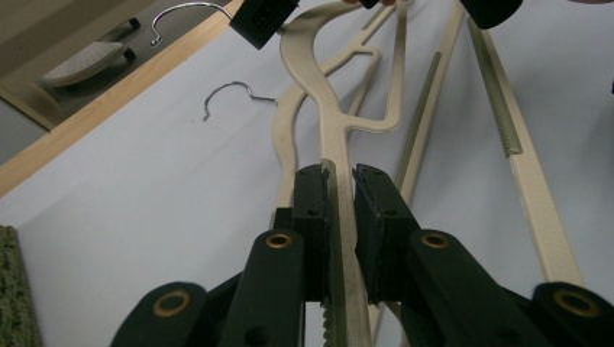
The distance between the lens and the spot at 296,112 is 27 cm.
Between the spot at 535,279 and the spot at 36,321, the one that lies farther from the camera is the spot at 36,321.
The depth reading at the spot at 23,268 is 25 cm.
